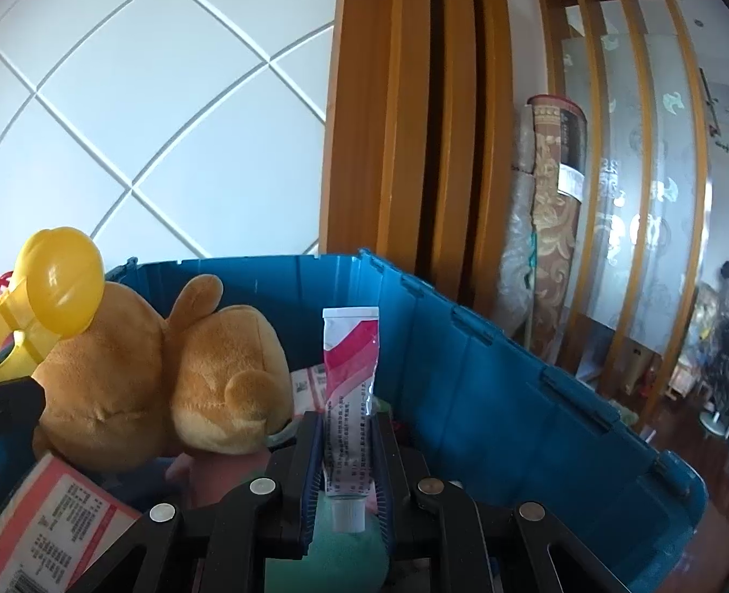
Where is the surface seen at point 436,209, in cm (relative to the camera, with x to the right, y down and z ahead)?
(17.1, -20.9, 76.3)

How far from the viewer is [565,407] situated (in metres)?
0.166

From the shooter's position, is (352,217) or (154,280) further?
(352,217)

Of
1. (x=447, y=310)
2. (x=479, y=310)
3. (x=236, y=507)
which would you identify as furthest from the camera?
(x=479, y=310)

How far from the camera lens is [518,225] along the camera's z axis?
2.897ft

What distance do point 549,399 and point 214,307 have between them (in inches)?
8.62

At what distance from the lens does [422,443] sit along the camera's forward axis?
0.313m

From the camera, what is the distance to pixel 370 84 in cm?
62.3

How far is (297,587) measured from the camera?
0.109 meters

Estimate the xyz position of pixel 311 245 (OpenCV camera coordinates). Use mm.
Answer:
(-127, -125, 796)

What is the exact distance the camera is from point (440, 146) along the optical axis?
719 millimetres

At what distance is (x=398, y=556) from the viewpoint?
0.058 m

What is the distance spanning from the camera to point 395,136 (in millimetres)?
645

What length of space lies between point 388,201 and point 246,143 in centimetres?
34.4

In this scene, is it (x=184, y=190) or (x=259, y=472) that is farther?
(x=184, y=190)

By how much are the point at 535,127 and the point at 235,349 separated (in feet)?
3.546

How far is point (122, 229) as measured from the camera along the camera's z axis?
0.587 meters

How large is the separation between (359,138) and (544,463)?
2.187ft

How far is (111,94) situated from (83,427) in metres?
0.764

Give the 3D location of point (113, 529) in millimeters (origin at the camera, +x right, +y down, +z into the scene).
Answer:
(-131, 118, 103)

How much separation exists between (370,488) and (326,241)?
0.624 m

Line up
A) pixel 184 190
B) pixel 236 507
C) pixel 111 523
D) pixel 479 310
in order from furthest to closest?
pixel 479 310, pixel 184 190, pixel 111 523, pixel 236 507

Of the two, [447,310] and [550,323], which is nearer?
[447,310]
